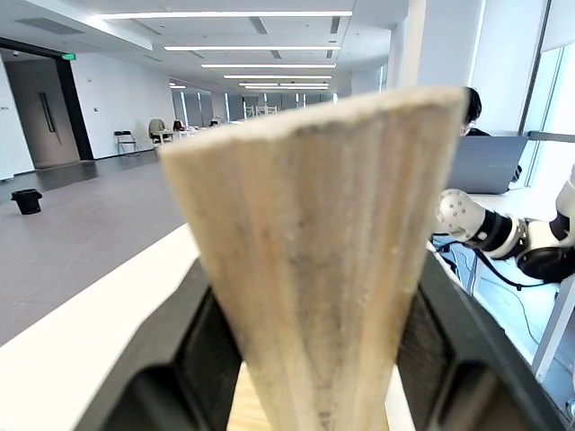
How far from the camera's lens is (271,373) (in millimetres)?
70

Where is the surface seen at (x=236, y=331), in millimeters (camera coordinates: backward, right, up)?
(-66, -15, -25)

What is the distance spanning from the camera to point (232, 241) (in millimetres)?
55

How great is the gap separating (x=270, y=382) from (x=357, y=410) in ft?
0.086

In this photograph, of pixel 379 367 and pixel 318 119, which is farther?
pixel 379 367

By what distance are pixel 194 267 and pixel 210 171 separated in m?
0.030

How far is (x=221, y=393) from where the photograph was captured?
6.3 centimetres

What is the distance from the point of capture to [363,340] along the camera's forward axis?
63 millimetres

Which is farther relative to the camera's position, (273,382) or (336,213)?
(273,382)

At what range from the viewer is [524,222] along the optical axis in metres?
0.366

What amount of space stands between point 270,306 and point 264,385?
0.031 m

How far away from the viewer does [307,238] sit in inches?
2.10

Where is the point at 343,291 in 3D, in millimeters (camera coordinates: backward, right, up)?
(-57, 10, -13)

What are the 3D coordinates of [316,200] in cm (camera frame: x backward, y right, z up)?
(-5.0, 0.3, 0.6)

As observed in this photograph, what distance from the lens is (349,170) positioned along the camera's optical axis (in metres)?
0.048

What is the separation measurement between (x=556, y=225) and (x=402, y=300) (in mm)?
401

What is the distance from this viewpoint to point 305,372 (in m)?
0.067

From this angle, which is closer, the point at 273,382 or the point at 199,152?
the point at 199,152

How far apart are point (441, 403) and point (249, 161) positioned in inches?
2.44

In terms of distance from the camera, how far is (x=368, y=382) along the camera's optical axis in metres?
0.072
